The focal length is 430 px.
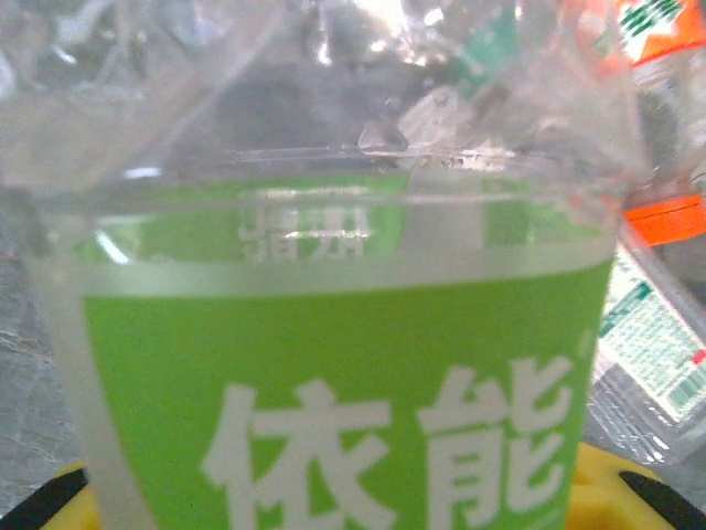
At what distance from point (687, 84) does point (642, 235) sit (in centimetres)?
6.1

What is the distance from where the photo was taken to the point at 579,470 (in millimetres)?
63

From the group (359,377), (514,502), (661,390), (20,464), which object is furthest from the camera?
(20,464)

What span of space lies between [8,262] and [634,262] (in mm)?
267

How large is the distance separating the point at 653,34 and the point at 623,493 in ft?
0.571

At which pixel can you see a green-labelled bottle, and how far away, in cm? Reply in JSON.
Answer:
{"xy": [343, 366], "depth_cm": 3.7}

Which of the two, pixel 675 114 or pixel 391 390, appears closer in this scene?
pixel 391 390

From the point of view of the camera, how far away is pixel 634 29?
16.3 centimetres

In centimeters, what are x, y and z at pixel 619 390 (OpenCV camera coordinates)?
(9.3, 4.6, 15.2)

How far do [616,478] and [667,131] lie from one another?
161mm

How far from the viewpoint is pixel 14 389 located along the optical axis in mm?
196

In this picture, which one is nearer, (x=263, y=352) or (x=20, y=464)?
(x=263, y=352)

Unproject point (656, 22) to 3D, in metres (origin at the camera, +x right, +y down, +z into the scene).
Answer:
(0.113, -0.090, 0.162)

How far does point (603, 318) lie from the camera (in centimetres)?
15.1

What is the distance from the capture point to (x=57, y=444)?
195 millimetres

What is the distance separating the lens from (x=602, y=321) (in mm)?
152

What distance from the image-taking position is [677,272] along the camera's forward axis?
0.209 meters

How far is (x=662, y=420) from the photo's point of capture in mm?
150
